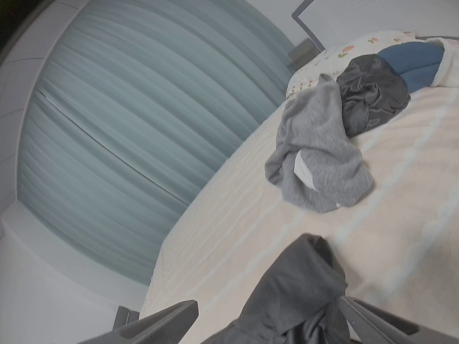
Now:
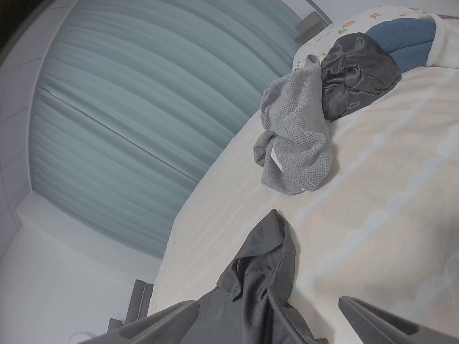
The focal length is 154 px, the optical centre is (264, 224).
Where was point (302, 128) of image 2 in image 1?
[341, 139]
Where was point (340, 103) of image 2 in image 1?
[361, 120]
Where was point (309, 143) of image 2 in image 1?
[348, 155]
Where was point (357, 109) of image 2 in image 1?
[377, 126]
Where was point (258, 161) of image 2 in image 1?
[271, 178]
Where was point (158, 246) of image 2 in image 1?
[144, 272]
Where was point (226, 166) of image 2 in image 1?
[224, 187]
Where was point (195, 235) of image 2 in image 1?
[191, 262]
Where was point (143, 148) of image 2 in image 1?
[133, 167]
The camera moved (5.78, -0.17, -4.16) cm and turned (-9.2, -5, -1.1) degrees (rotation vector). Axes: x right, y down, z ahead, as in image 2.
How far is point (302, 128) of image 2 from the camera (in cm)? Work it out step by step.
Match in image 1: (341, 139)
Lens distortion: too large to triangulate
Estimated depth ≈ 17.4 cm
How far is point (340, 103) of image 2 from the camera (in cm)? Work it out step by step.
Match in image 1: (361, 120)
Lens distortion: too large to triangulate
Estimated depth ≈ 20.2 cm
